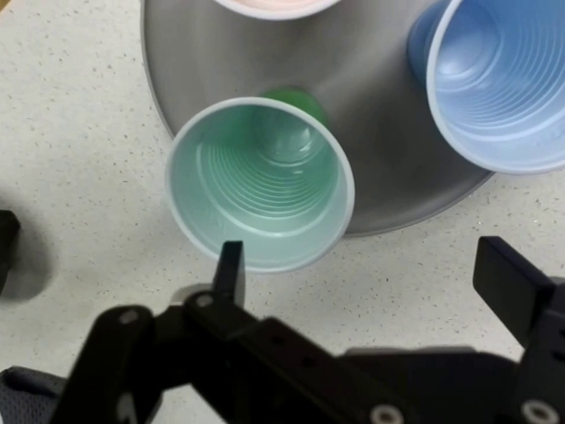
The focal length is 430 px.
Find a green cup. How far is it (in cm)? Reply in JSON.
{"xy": [263, 182], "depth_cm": 29.4}
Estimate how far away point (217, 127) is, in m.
0.24
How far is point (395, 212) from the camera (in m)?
0.33
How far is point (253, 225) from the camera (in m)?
0.25
